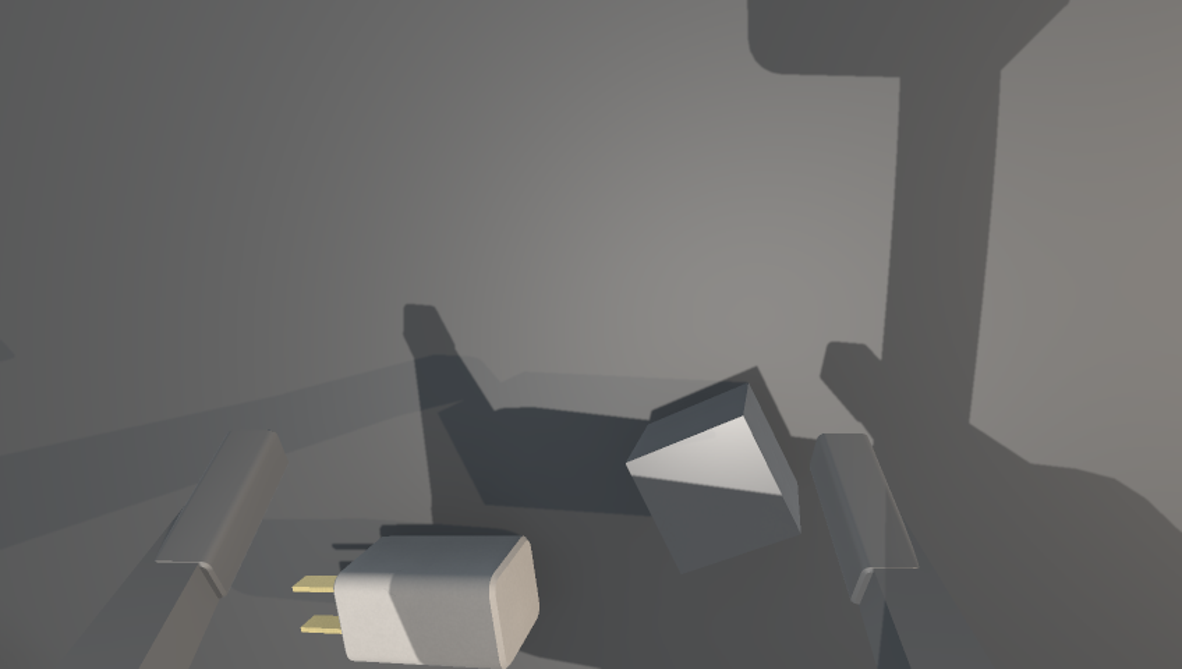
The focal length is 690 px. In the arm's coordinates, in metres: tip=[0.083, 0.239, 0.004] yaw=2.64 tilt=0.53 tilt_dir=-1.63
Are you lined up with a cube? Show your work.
Cube: pixel (715, 480)
Where the gripper would land: (615, 375)
Error right in the image ≈ 0.030 m
Error up in the image ≈ -0.015 m
Image right, in the arm's axes = (cos(yaw), sin(yaw)) = (cos(2.64), sin(2.64)) = (-0.877, 0.481)
Image up, in the arm's axes = (-sin(yaw), cos(yaw)) = (-0.481, -0.877)
Move = error right × image right + error up × image up = 0.030 × (-0.877, 0.481) + (-0.015) × (-0.481, -0.877) = (-0.019, 0.028) m
Goal = tip + move = (0.083, 0.239) + (-0.019, 0.028) = (0.064, 0.267) m
Distance to move = √((-0.019)² + 0.028²) = 0.034 m
Lined up (within 0.02 m)? 0.034 ≥ 0.02, so no
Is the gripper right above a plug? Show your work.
Plug: pixel (432, 601)
Where the gripper would land: (615, 375)
Error right in the image ≈ -0.041 m
Error up in the image ≈ -0.056 m
Image right, in the arm's axes = (cos(yaw), sin(yaw)) = (cos(2.64), sin(2.64)) = (-0.877, 0.481)
Image up, in the arm's axes = (-sin(yaw), cos(yaw)) = (-0.481, -0.877)
Move = error right × image right + error up × image up = -0.041 × (-0.877, 0.481) + (-0.056) × (-0.481, -0.877) = (0.063, 0.029) m
Goal = tip + move = (0.083, 0.239) + (0.063, 0.029) = (0.146, 0.268) m
Distance to move = √(0.063² + 0.029²) = 0.069 m
Lined up (within 0.02 m)? 0.069 ≥ 0.02, so no
